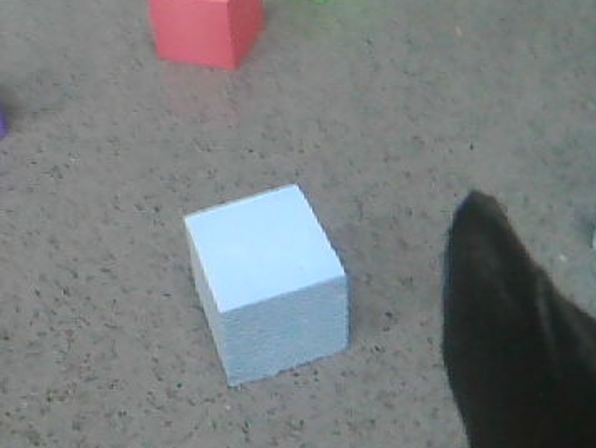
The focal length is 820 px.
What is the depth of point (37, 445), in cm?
37.7
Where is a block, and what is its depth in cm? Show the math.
Location: (271, 281)
Edge pixels: (244, 200), (298, 363)
Apparent size = sqrt((298 - 244)^2 + (363 - 200)^2) = 172 px
Physical size: about 8.1 cm
Depth = focal length * physical size / apparent size = 820 * 8.1 / 172 = 38.6 cm
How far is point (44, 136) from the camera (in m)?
0.547
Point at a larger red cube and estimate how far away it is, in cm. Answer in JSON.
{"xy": [207, 17], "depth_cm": 55.6}
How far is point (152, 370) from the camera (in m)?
0.401
